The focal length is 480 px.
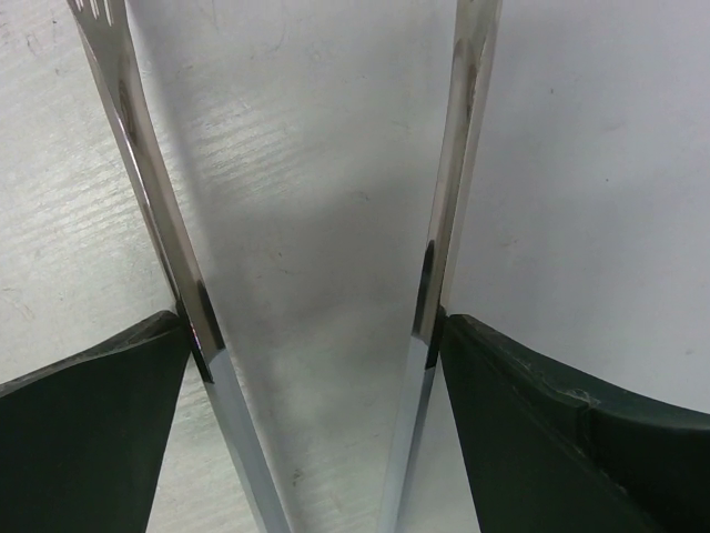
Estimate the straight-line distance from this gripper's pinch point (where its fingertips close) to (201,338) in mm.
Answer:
35

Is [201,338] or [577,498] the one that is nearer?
[577,498]

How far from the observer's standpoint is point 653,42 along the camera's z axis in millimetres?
140

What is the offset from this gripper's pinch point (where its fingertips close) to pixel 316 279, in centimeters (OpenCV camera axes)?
(0.2, -1.4, 0.0)

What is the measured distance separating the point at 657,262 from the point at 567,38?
0.244 ft

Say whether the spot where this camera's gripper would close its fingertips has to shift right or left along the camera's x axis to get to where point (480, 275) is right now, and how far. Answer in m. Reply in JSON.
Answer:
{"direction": "right", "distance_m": 0.052}

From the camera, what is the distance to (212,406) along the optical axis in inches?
6.17

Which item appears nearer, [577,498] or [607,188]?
[577,498]

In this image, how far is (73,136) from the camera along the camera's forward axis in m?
0.131

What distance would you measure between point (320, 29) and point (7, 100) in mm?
90

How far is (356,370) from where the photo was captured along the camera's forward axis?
0.158 metres

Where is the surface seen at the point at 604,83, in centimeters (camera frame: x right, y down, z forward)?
(7.1, -5.2, 14.1)

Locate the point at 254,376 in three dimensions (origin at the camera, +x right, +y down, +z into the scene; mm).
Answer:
(-33, 36, 155)

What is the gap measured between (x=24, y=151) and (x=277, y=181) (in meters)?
0.073

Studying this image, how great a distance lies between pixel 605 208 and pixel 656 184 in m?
0.016

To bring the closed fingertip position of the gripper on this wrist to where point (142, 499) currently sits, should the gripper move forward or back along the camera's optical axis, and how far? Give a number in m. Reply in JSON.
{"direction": "back", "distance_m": 0.037}

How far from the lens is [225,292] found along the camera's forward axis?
0.147 meters

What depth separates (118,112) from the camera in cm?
13.1

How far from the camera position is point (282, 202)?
14.2 cm

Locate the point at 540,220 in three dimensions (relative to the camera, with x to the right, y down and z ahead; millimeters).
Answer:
(56, -14, 150)

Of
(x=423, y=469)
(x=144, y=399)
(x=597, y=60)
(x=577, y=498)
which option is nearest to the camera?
(x=577, y=498)

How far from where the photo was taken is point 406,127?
140 millimetres

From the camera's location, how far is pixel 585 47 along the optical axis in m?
0.138

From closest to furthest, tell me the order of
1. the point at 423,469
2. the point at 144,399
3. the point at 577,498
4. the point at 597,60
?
the point at 577,498, the point at 144,399, the point at 597,60, the point at 423,469

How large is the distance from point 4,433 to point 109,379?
32 mm

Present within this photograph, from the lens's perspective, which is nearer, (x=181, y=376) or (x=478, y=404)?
(x=478, y=404)

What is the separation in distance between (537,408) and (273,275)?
0.280 feet
